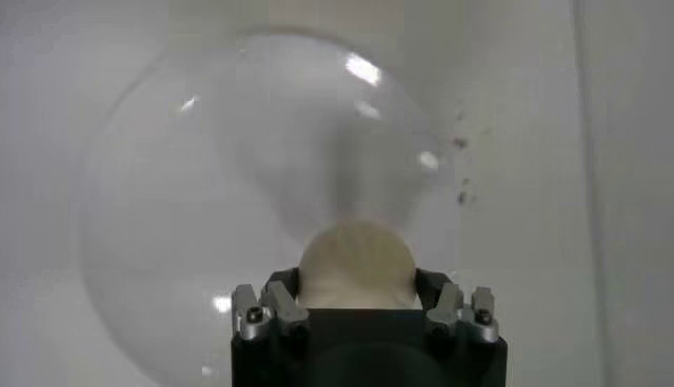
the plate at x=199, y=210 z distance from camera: 29.0 cm
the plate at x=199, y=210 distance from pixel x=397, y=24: 25.4 cm
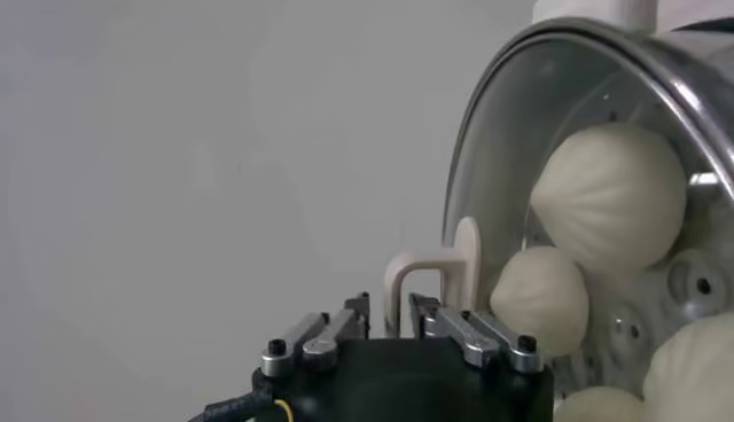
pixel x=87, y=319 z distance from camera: 49.4 cm
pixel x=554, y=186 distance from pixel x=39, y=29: 63.5 cm
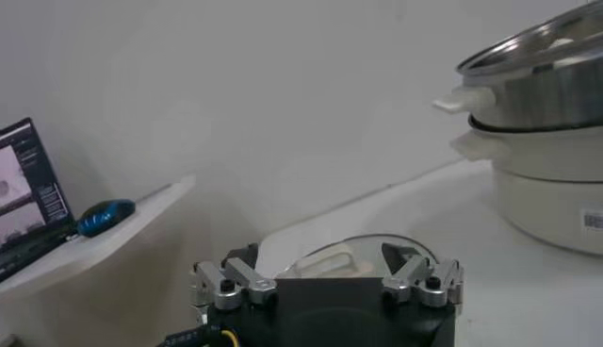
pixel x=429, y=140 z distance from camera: 66.7 cm
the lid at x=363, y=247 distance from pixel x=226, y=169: 36.2 cm
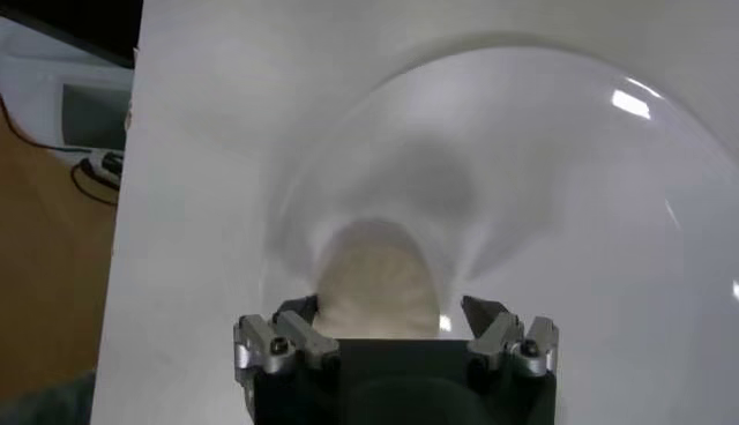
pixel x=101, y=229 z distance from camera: 93.3 cm
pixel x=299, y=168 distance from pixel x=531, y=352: 17.6 cm
